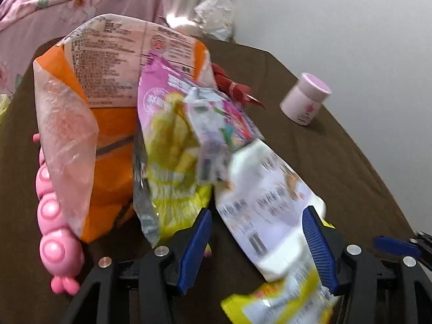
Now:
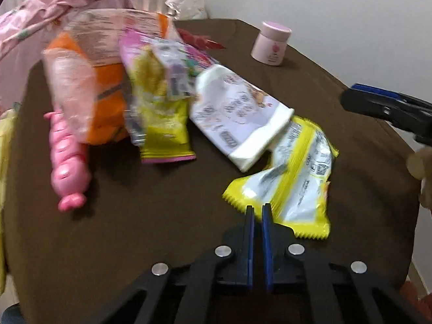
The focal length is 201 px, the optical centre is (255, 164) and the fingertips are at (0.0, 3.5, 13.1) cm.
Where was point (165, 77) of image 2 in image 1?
[192, 149]
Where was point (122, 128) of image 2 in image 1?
[128, 206]
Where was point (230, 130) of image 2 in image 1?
[259, 232]
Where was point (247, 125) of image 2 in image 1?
[278, 227]
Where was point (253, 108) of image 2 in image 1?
[287, 205]
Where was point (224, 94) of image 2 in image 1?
[259, 183]
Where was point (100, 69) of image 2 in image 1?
[105, 114]
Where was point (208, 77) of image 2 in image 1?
[246, 158]
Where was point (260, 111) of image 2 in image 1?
[293, 207]
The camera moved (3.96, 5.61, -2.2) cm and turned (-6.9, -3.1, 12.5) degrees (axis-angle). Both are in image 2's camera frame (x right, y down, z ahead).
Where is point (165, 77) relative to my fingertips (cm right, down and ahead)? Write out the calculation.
Match in image 1: (192, 149)
Lens distortion: too large to triangulate
Estimated depth ≈ 13.7 cm
Right of the camera ≈ -7.2 cm
Down from the camera ≈ -6.8 cm
From the fingertips = (right, down, depth) - fingertips = (-7.2, -6.8, 13.7) - (0.0, 3.5, 13.1) = (-7.2, -10.3, 0.6) cm
Between the fingers? no
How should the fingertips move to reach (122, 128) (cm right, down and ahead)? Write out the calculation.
Match in image 1: (128, 206)
Lens distortion: too large to triangulate
Estimated depth ≈ 12.7 cm
Right of the camera ≈ -10.1 cm
Down from the camera ≈ -2.7 cm
From the fingertips = (right, down, depth) - fingertips = (-10.1, -2.7, 12.7) - (0.0, 3.5, 13.1) = (-10.1, -6.2, -0.4) cm
Between the fingers? no
